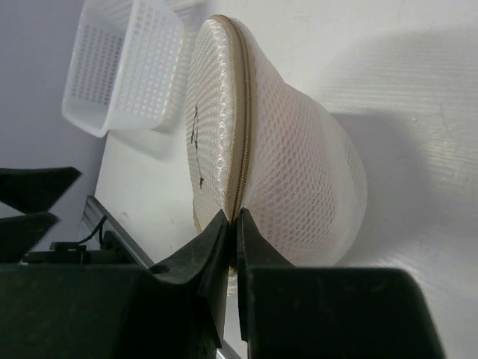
With the gripper as reference, the bag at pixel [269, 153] sits to the right.
Relative to the jaws, the side-to-side position of the white basket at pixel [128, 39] is 0.165 m to the left.
The bag is at a depth of 0.139 m.
